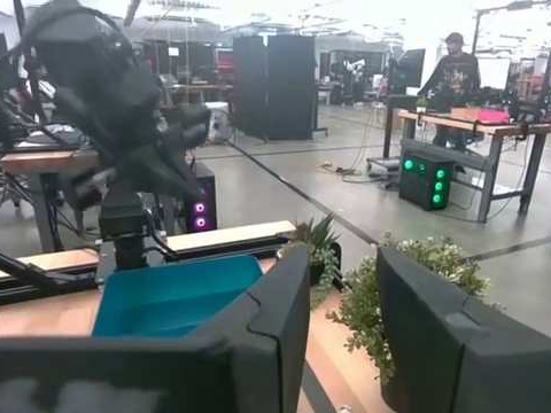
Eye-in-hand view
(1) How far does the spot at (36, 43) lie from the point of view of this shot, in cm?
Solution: 36.9 centimetres.
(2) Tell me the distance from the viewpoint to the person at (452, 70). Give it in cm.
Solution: 391.3 centimetres.
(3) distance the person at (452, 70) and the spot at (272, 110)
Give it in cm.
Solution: 264.6 centimetres.
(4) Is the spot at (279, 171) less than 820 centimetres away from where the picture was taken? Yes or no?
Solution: Yes.
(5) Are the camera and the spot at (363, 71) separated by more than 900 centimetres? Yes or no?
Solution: No.
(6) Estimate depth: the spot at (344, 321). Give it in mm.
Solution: 444 millimetres.
